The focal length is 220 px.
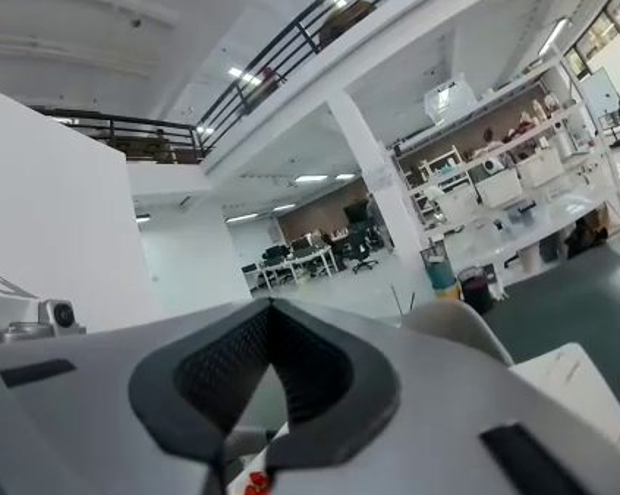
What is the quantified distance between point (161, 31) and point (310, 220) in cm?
583.1

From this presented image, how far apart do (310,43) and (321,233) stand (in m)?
4.844

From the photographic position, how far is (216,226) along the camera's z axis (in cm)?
445.4

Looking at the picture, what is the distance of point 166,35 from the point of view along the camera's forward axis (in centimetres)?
227.1

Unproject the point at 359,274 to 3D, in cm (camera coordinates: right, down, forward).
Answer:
(110.1, 61.2, 500.7)

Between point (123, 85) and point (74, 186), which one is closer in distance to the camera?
point (74, 186)

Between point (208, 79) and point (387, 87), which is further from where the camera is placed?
point (208, 79)

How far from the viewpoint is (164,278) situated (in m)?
3.366

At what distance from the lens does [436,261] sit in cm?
176.2

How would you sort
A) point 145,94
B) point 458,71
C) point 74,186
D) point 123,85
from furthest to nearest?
point 145,94
point 123,85
point 458,71
point 74,186

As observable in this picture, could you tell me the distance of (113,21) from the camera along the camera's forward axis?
1.473 metres

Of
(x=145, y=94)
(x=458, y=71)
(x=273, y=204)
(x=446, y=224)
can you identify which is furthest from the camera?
(x=273, y=204)

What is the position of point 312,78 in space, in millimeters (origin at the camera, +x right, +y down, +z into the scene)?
(80, -1688, 1816)

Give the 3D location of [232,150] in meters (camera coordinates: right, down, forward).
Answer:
(-1.051, -1.308, 2.667)

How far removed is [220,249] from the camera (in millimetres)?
4407

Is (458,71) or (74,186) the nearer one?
(74,186)

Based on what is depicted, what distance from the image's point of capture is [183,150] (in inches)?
120.44

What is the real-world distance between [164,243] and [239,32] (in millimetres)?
4440

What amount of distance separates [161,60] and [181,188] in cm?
300.4

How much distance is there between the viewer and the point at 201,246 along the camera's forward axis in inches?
160.49

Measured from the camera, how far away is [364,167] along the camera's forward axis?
197.1 centimetres

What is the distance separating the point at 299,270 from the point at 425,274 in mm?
4766

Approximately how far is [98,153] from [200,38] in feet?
11.745
